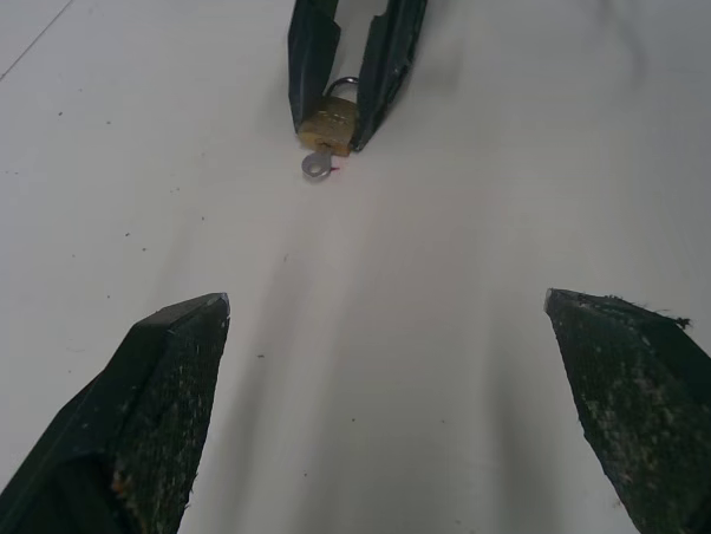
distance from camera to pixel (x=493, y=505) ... 5.2 inches
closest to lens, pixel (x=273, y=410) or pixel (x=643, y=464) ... pixel (x=643, y=464)
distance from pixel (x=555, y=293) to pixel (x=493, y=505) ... 2.8 inches
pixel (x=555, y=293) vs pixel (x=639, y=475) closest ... pixel (x=639, y=475)
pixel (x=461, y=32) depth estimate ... 9.2 inches
